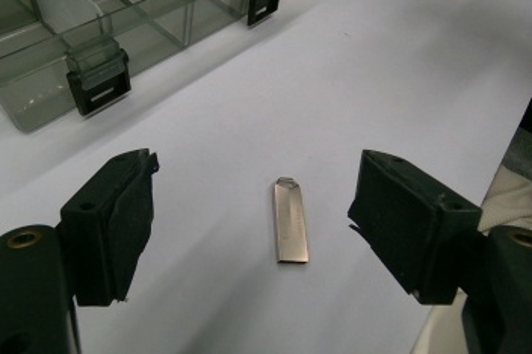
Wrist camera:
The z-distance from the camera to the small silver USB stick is 5.7 inches.
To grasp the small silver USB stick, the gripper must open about 0.5 inches.
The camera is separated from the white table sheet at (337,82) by 7.8 inches.
